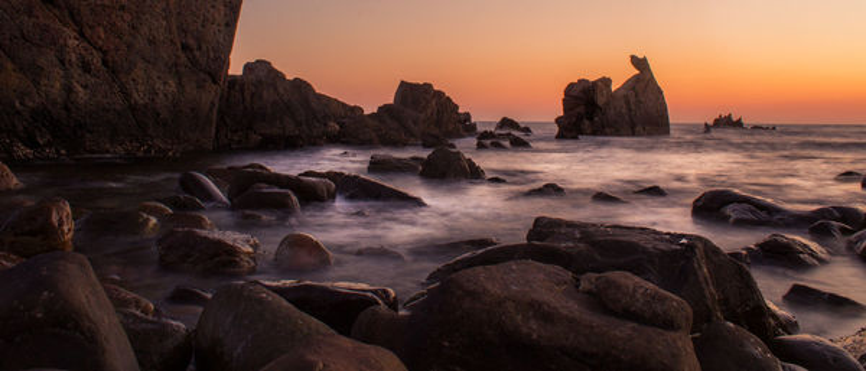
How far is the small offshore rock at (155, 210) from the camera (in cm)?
609.0
